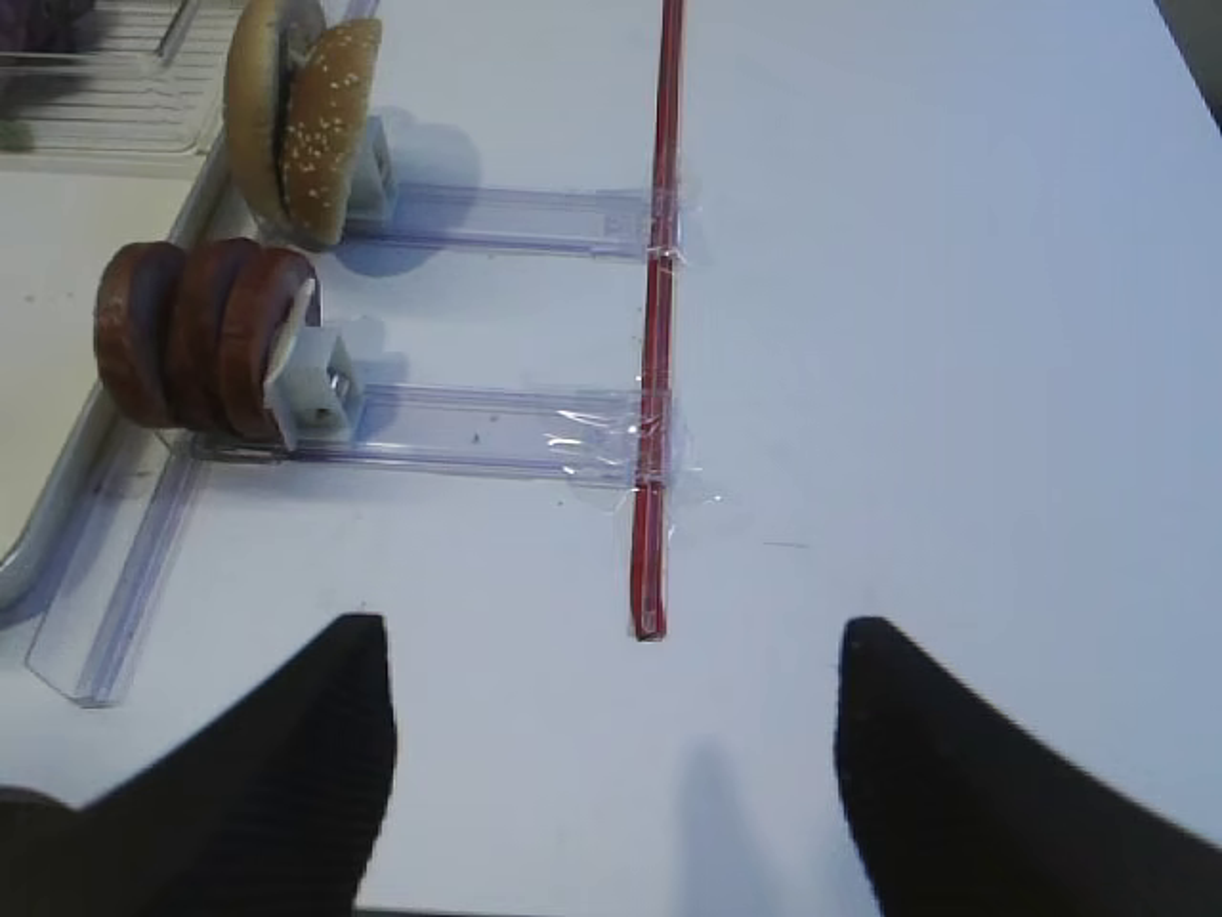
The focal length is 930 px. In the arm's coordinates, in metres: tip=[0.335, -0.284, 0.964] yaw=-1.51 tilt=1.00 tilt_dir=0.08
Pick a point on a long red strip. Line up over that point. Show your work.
Long red strip: pixel (646, 581)
Where the gripper would land: (623, 906)
Error right in the picture ≈ 0.009 m
Error up in the picture ≈ 0.097 m
Picture right, in the arm's axes = (cos(yaw), sin(yaw)) = (cos(-1.51), sin(-1.51)) = (0.061, -0.998)
Picture up, in the arm's axes = (-sin(yaw), cos(yaw)) = (0.998, 0.061)
Move = error right * picture right + error up * picture up = 0.009 * (0.061, -0.998) + 0.097 * (0.998, 0.061) = (0.097, -0.003) m
New position = tip + move = (0.335, -0.284) + (0.097, -0.003) = (0.432, -0.287) m
Length of the move = sqrt(0.097^2 + (-0.003)^2) = 0.097 m
Lined up before the move (within 0.02 m)? 0.097 >= 0.02, so no
